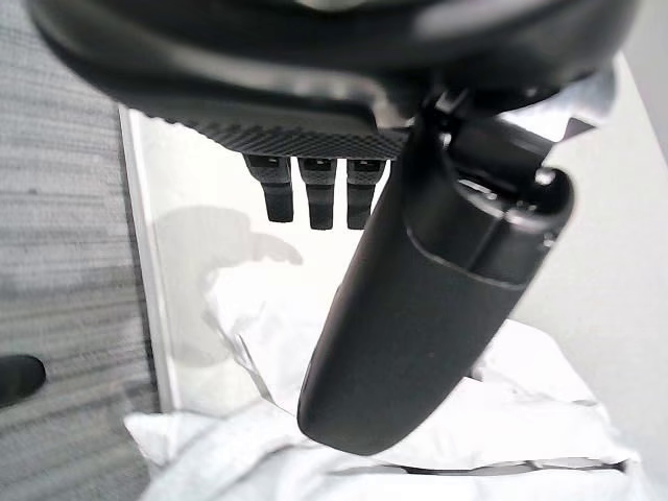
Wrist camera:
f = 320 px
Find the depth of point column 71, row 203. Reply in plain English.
The camera sees point column 71, row 203 at a depth of 0.623m.
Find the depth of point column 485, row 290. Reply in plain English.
The camera sees point column 485, row 290 at a depth of 0.060m.
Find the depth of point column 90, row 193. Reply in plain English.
The camera sees point column 90, row 193 at a depth of 0.638m.
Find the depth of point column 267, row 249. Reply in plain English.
The camera sees point column 267, row 249 at a depth of 0.287m.
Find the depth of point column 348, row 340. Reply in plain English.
The camera sees point column 348, row 340 at a depth of 0.075m.
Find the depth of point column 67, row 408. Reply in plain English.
The camera sees point column 67, row 408 at a depth of 0.575m.
